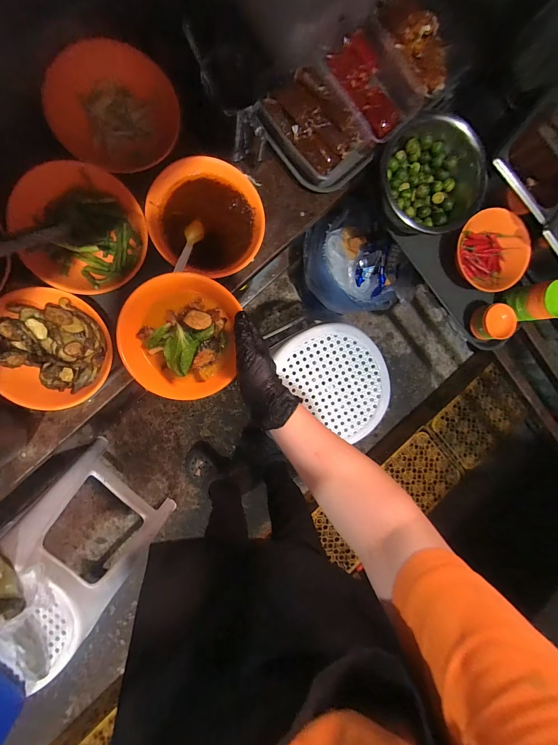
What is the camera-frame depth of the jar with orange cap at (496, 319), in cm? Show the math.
Edge pixels: (469, 322), (518, 322)
Actual span across the line of sight ≈ 9.7 cm
Apparent span = 518 - 469 = 49 px
Focal length ≈ 290 px
Depth = focal length · actual span / apparent span = 290 · 9.7 / 49 = 57.4 cm
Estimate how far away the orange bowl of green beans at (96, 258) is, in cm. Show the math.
Edge pixels: (6, 227), (147, 228)
Actual span across the line of sight ≈ 20.3 cm
Apparent span = √((147 - 6)² + (228 - 227)²) = 141 px
Depth = focal length · actual span / apparent span = 290 · 20.3 / 141 = 41.8 cm
